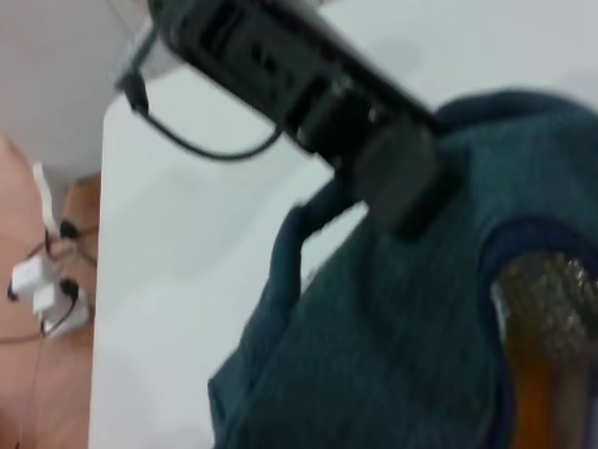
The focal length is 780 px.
**What distance is the surface at (73, 27) from the camera at? In centimetres, please.**
About 157 cm

**Between the surface at (30, 157) and the surface at (47, 7), which is at greater depth?**
The surface at (30, 157)

**Checking: how far is the surface at (66, 183) from my camera right now? In centimetres, please.**
About 199 cm

**How much distance separates the camera from the surface at (87, 48)? In centimetres, please.**
About 161 cm

**How far off is the surface at (87, 48) from the surface at (73, 27)? In centimetres, please.**
About 6 cm

**If I'm looking through this camera, how far away is the surface at (51, 188)? In centimetres, please.**
About 198 cm

**How distant is the surface at (51, 188) from the surface at (47, 7)? In centimetres, please.**
About 58 cm

**Q: distance between the surface at (38, 126) and the surface at (30, 157)? In centimetres, please.**
About 11 cm

